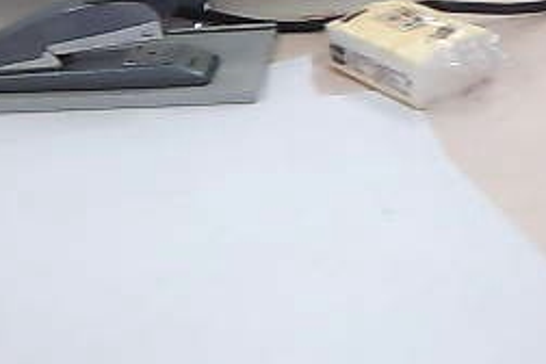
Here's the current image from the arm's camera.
* **max dimension of the small yellowish packet:** 0.086 meters
* **depth at the small yellowish packet:** 0.487 meters
